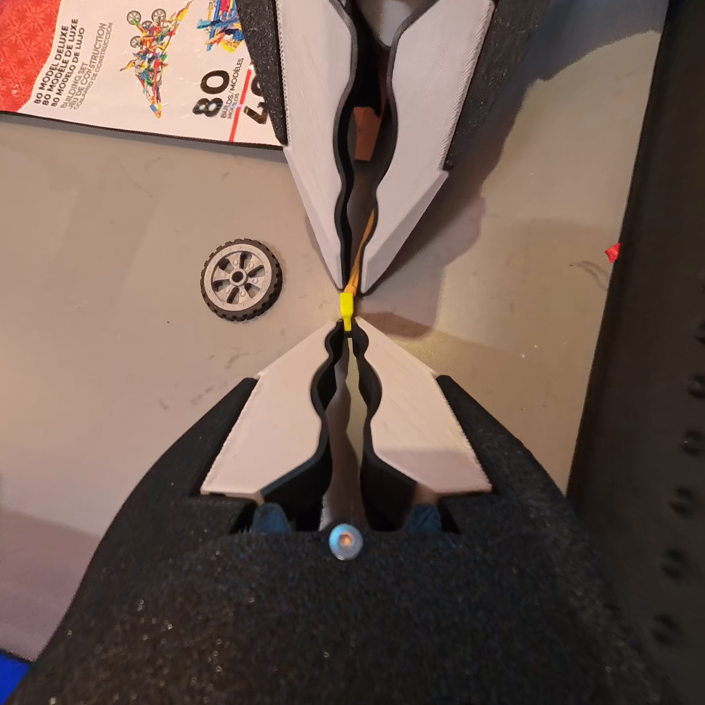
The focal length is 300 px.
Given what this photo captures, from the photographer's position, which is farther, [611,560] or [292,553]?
[611,560]

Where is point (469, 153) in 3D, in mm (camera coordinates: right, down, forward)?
(65, -110, 164)

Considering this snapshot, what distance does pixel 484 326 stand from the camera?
147 mm

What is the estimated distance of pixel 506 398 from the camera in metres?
0.140

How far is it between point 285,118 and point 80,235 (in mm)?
166

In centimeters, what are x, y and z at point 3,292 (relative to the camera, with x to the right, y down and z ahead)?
(-21.9, -3.8, 18.5)

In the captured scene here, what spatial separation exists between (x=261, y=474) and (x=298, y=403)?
0.92 inches

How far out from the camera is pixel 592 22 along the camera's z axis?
16.8 cm

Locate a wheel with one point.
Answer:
[241,280]

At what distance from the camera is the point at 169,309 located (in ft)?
0.556

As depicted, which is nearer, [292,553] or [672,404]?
[292,553]

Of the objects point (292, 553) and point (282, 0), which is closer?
point (292, 553)

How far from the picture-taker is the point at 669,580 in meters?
0.104

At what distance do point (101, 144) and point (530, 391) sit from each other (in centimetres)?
30.1

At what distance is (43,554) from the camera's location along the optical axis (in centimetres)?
15.3

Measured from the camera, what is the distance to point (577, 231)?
14.9 cm

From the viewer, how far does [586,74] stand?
0.535 feet

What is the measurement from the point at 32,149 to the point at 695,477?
0.403m
